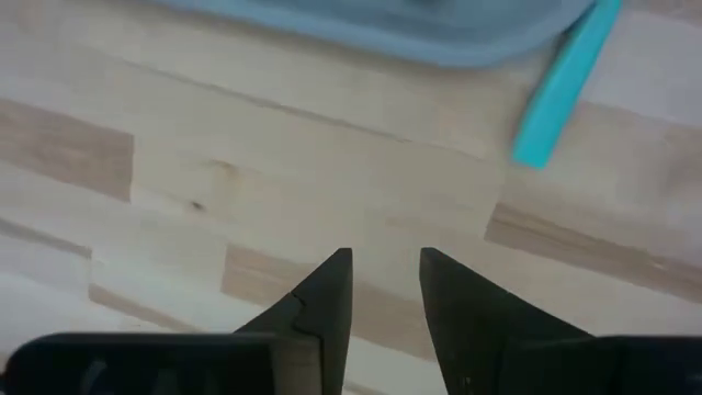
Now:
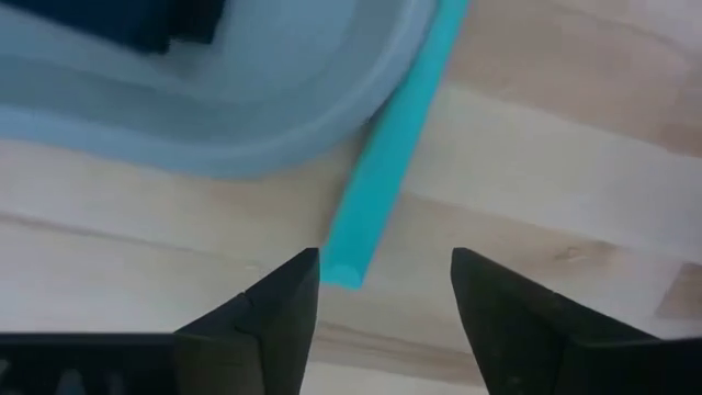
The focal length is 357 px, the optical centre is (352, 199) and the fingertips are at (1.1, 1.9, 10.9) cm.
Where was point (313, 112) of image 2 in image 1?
[527, 21]
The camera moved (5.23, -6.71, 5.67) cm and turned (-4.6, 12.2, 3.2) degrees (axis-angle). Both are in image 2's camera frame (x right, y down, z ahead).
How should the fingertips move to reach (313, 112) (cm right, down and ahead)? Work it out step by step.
Same point in image 1: (527, 21)
Lens distortion: small
With the camera's turn undone = (527, 21) rotated by (4.6, -12.2, -3.2) degrees = (435, -9)
Shift in x = 435 − 313 = 122 px
Pixels from centre = 435 − 352 = 83 px
Depth = (focal length × move right − pixels from centre × move ahead) ÷ shift = (357 × 5.23 − 83 × 5.67) ÷ 122 = (1867.11 − 470.61) ÷ 122 = 1396.5 ÷ 122 = 11.4 cm
Right of the camera = (x − centre x) × depth ÷ focal length = (313 − 352) × 11.4 ÷ 357 = -1.2 cm
Down from the camera = (y − centre y) × depth ÷ focal length = (112 − 199) × 11.4 ÷ 357 = -2.8 cm
From the fingertips = (right, down, depth) − fingertips = (-1.2, -2.8, 11.4) − (1.1, 1.9, 10.9) = (-2.3, -4.7, 0.5) cm
If I closed now, would that point be between the fingertips? no
